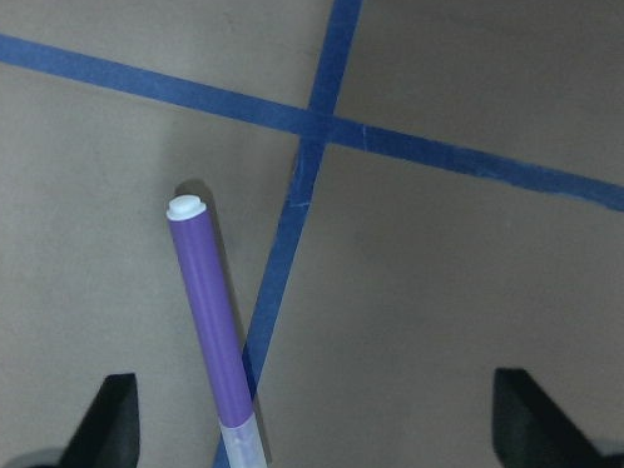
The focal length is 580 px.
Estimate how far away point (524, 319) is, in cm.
24.2
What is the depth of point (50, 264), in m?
0.23
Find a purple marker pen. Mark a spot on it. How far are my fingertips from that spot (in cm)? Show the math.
Where the fingertips would meet: pixel (311, 384), depth ≈ 16.0 cm
Purple marker pen: pixel (189, 218), depth ≈ 21.4 cm
Ahead = object depth - fingertip depth = 21.4 - 16.0 = 5.4 cm
Right of the fingertips ≈ -4.1 cm
Down from the fingertips ≈ -4.2 cm
Distance = sqrt(ahead^2 + right^2 + down^2) = sqrt(5.4^2 + (-4.1)^2 + (-4.2)^2) = 8.0 cm
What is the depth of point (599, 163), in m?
0.22
